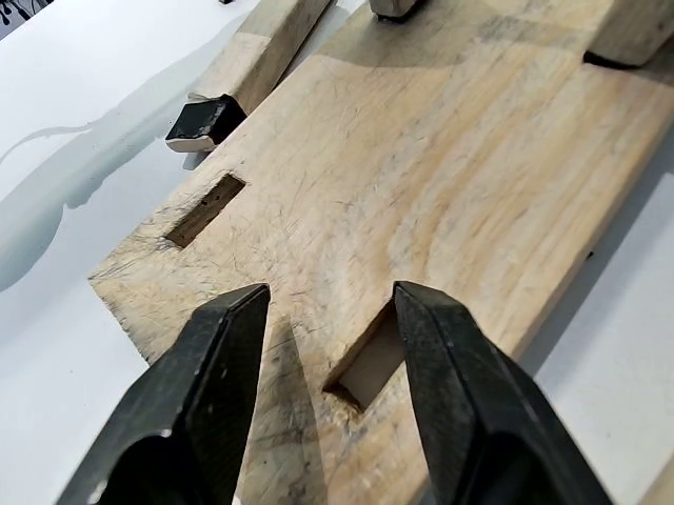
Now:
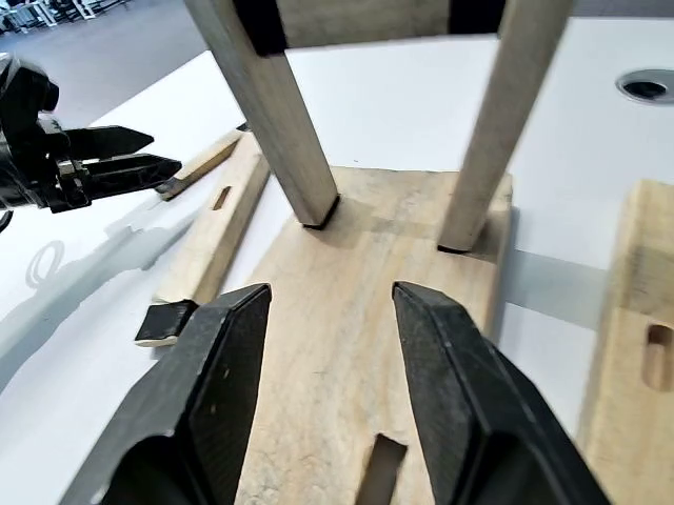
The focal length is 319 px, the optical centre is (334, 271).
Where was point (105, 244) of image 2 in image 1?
[151, 52]
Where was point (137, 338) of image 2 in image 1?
[169, 136]
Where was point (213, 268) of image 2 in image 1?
[262, 70]
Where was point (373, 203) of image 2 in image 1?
out of view
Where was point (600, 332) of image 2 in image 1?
out of view
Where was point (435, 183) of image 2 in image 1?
out of view
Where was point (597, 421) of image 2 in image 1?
out of view
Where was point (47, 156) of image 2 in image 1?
out of view
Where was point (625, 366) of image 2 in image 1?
out of view
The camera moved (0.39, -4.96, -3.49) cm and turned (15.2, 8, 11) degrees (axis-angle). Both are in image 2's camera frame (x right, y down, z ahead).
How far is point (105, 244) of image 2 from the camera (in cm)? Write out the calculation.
In image 1: (151, 52)
Lens distortion: small
Without the rotation = (151, 52) rotated by (-15.2, -8, -11) degrees = (83, 184)
Disparity in y = 184 - 244 = -60 px
Pixels from centre = 184 - 271 = -87 px
Depth = (focal length * move down - pixels from centre * move ahead) / disparity = (319 * (-4.96) - (-87) * (-3.49)) / (-60) = (-1582.24 - 303.63) / (-60) = -1885.87 / (-60) = 31.4 cm
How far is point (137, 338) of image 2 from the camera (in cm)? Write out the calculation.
In image 1: (169, 136)
Lens distortion: small
Without the rotation = (169, 136) rotated by (-15.2, -8, -11) degrees = (105, 258)
Disparity in y = 258 - 338 = -80 px
Pixels from centre = 258 - 271 = -13 px
Depth = (focal length * move down - pixels from centre * move ahead) / disparity = (319 * (-4.96) - (-13) * (-3.49)) / (-80) = (-1582.24 - 45.37) / (-80) = -1627.61 / (-80) = 20.3 cm
